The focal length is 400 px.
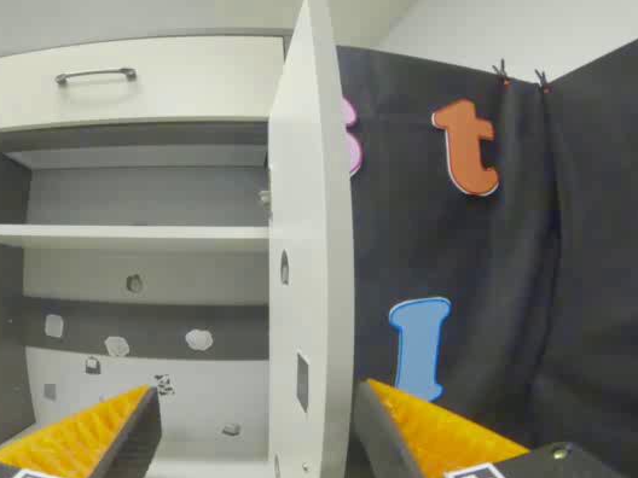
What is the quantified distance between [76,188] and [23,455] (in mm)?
700

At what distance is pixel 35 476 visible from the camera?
59mm

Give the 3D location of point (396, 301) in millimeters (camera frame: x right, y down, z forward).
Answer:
(173, 153, 832)

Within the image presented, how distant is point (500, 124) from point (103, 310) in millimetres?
1088

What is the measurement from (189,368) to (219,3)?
92.76 inches

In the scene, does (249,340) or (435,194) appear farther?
(435,194)

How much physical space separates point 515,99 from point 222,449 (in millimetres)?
1250

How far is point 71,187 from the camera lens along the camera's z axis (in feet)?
2.065

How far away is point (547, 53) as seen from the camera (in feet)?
3.747

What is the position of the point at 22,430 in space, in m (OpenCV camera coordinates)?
(-0.545, 0.434, 0.500)

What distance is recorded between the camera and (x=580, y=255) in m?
0.854

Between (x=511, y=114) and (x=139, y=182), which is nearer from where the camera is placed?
(x=139, y=182)

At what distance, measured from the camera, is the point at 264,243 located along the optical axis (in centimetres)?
44.2

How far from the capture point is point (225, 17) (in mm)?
2112

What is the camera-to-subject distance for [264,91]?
1.528 feet

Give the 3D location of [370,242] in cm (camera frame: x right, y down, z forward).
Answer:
(11.1, 0.8, 82.9)

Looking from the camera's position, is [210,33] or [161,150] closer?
[210,33]

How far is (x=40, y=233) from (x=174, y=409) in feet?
1.525

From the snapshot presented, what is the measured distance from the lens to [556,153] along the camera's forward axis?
3.133ft

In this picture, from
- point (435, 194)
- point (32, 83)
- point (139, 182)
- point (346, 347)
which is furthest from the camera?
point (435, 194)

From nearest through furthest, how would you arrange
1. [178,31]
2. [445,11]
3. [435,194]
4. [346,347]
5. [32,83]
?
1. [346,347]
2. [32,83]
3. [178,31]
4. [435,194]
5. [445,11]

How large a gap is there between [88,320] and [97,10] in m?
2.308

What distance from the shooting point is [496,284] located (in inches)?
34.66
